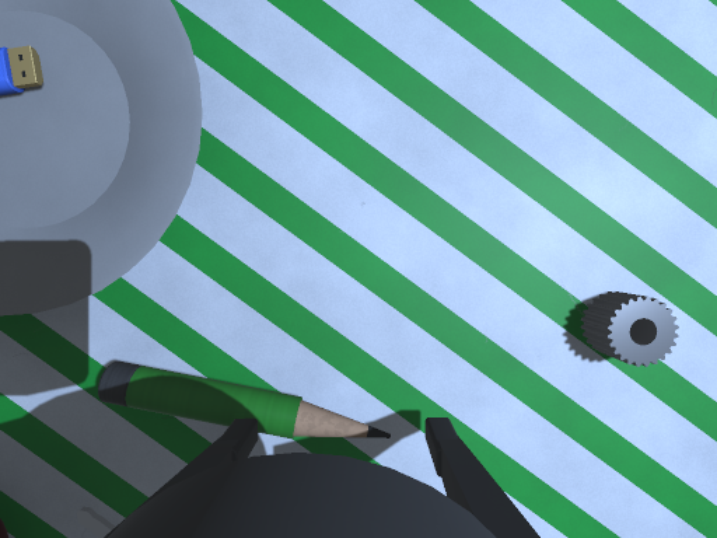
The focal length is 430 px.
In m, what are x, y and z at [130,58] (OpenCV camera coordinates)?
(-0.087, -0.081, 0.167)

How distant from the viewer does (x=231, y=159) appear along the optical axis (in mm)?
177

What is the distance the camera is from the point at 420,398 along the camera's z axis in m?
0.181

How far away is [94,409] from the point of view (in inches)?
7.15

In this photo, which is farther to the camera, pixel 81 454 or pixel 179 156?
pixel 81 454

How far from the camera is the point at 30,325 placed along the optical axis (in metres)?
0.180

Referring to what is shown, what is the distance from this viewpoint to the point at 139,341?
0.180 meters

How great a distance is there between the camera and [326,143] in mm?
176

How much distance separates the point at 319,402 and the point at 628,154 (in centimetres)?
16.2

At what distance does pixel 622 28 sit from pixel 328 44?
11.8 centimetres

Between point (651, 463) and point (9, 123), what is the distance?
29.6 cm

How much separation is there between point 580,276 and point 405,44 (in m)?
0.118

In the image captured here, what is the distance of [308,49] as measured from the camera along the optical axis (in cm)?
17.5

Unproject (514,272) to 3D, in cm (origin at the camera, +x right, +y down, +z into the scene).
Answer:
(6.4, 0.1, 17.8)

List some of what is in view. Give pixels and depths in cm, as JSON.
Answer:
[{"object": "plate", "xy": [93, 145], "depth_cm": 17.3}, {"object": "gear", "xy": [615, 324], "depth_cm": 15.9}, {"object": "plug", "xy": [18, 69], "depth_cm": 16.5}, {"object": "marker", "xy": [224, 402], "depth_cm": 16.5}]

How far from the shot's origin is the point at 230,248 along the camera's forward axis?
178 mm
